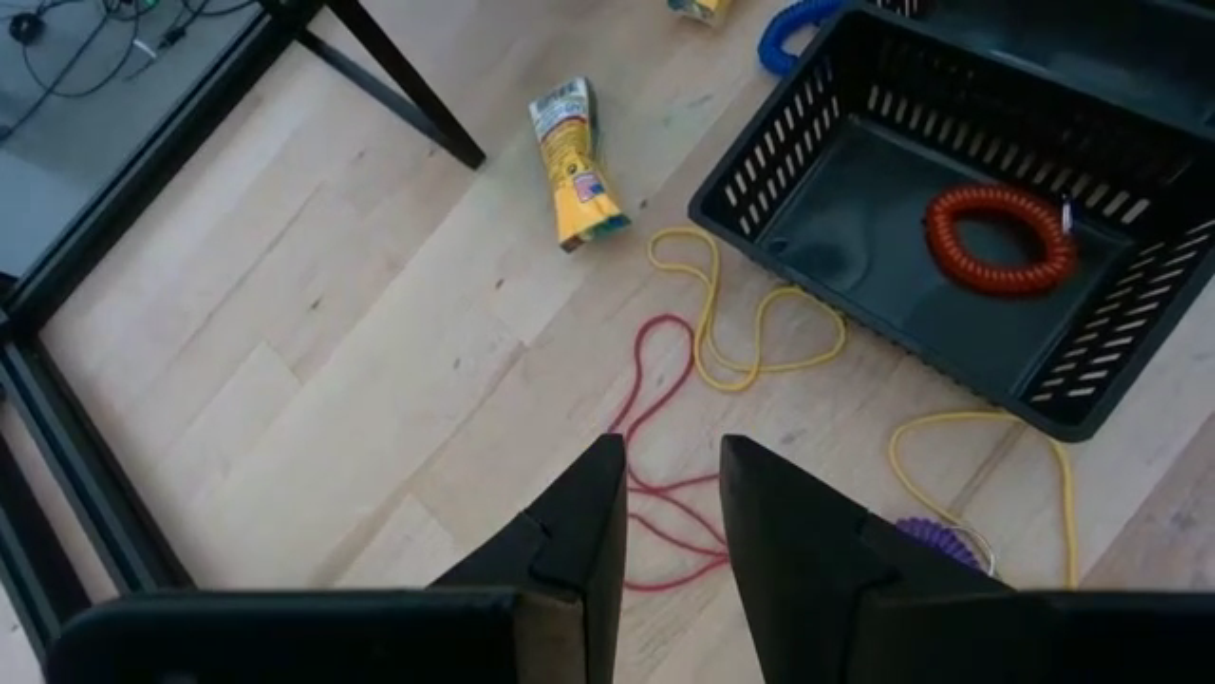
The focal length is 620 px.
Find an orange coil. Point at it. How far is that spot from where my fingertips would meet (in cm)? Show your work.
Where the fingertips would meet: pixel (669, 455), depth ≈ 11.0 cm
Orange coil: pixel (1014, 282), depth ≈ 23.9 cm
Ahead = object depth − fingertip depth = 23.9 − 11.0 = 12.9 cm
Right of the fingertips ≈ 14.8 cm
Down from the fingertips ≈ -4.5 cm
Distance = √(ahead² + right² + down²) = √(12.9² + 14.8² + (-4.5)²) = 20.1 cm
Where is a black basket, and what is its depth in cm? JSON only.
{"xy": [900, 116], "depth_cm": 27.1}
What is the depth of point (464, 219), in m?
0.344
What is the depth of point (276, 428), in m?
0.344
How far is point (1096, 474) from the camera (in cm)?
22.5
